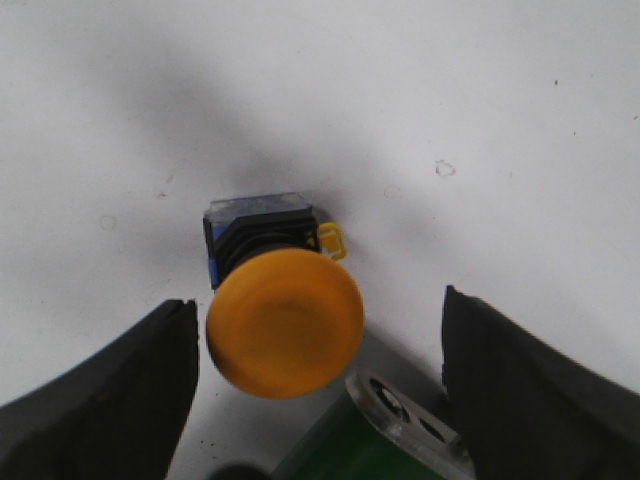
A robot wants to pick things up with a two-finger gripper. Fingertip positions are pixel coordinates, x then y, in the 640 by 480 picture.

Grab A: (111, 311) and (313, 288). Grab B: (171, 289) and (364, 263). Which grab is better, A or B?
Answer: B

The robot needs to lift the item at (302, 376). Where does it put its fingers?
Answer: [[169, 320], [368, 247]]

